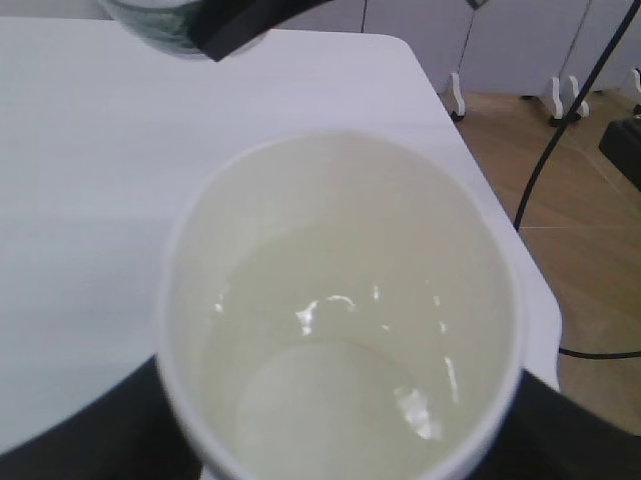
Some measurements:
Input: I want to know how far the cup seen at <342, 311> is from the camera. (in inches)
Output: approx. 5.7 in
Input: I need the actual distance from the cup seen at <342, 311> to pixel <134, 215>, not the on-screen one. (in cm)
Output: approx. 18.4 cm
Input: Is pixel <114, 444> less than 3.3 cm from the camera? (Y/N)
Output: N
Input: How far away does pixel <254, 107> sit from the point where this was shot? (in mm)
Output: approx. 384 mm
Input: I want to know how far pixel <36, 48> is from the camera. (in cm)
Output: approx. 42.6 cm
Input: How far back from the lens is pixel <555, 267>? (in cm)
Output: approx. 122.5 cm
